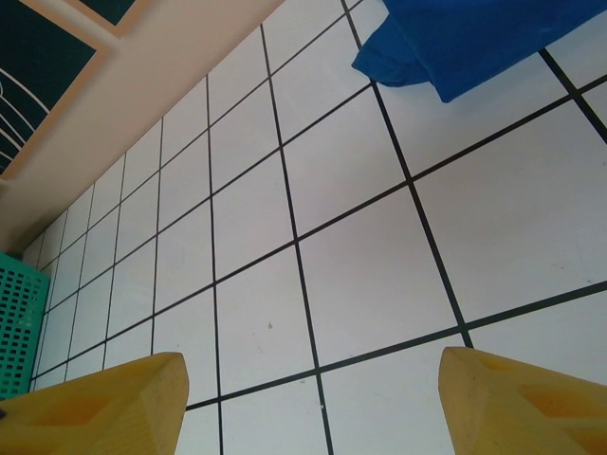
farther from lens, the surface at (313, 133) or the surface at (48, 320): the surface at (48, 320)
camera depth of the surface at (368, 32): 32 cm
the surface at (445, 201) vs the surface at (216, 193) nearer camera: the surface at (445, 201)
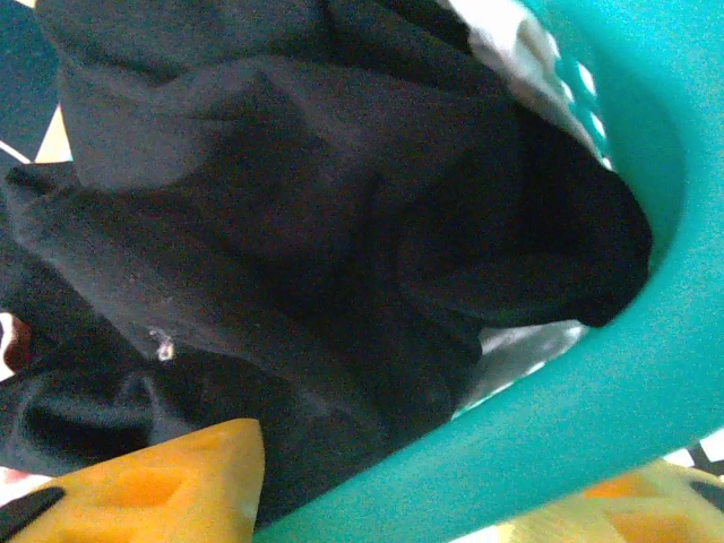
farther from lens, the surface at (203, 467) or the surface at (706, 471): the surface at (706, 471)
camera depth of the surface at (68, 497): 6 cm
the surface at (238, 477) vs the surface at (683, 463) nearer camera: the surface at (238, 477)
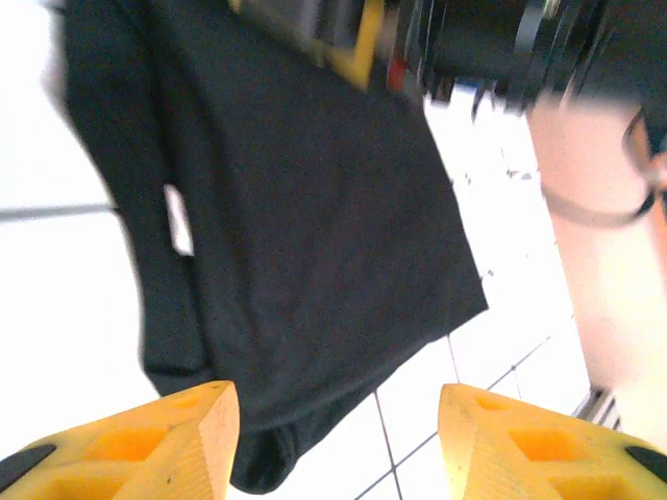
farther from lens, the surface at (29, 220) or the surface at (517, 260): the surface at (517, 260)
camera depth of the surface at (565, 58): 15 cm
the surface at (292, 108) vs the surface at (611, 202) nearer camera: the surface at (292, 108)
